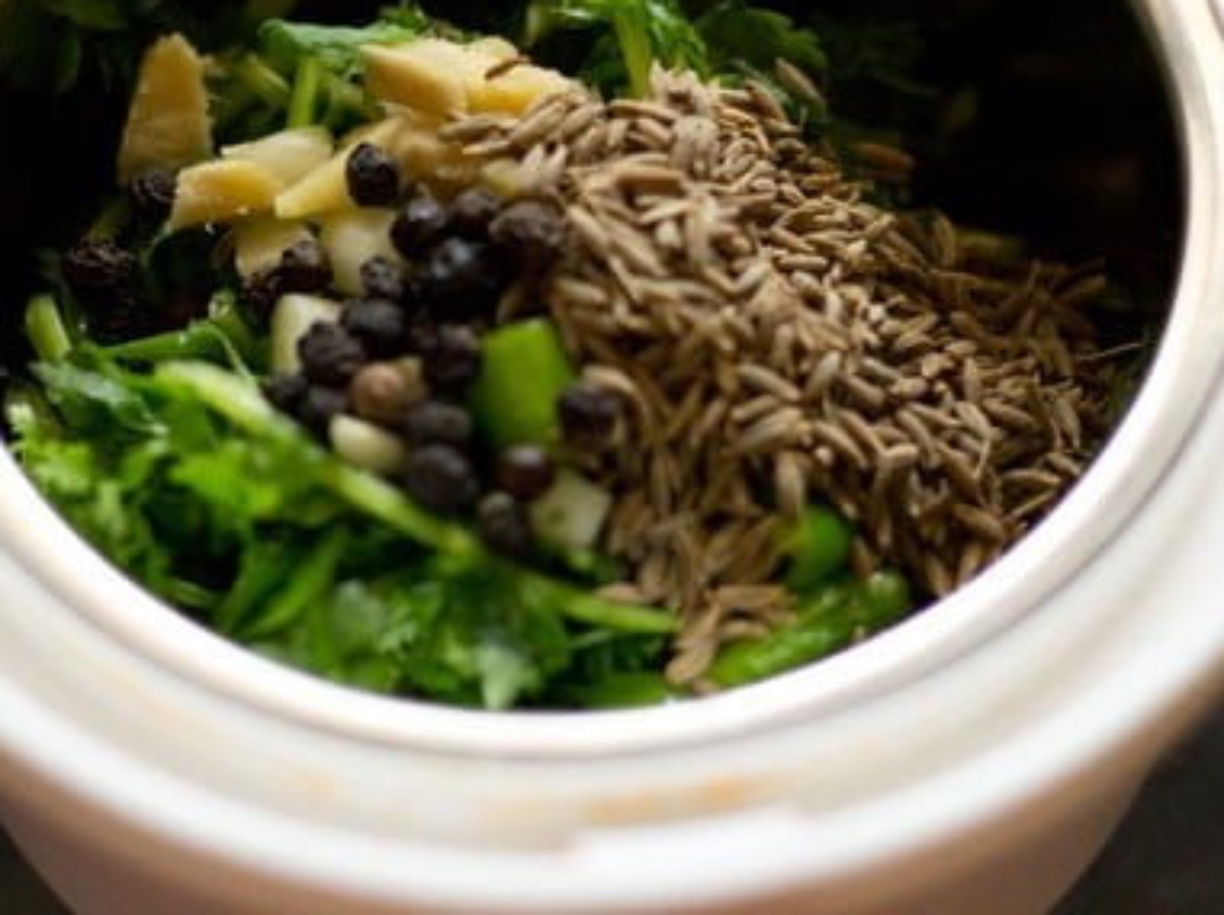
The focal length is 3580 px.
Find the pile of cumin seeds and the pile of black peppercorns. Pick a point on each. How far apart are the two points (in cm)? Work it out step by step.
Pile of cumin seeds: pixel (798, 354), depth ~ 26.6 cm
Pile of black peppercorns: pixel (428, 341), depth ~ 26.2 cm
Gap in the image plane ~ 2.7 cm
Depth gap = 26.6 - 26.2 = 0.4 cm
Total distance = sqrt(gap in the image plane**2 + depth gap**2) = sqrt(2.7**2 + 0.4**2) = 2.7 cm
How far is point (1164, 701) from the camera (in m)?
0.240
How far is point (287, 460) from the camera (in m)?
0.261
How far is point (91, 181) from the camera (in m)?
0.301
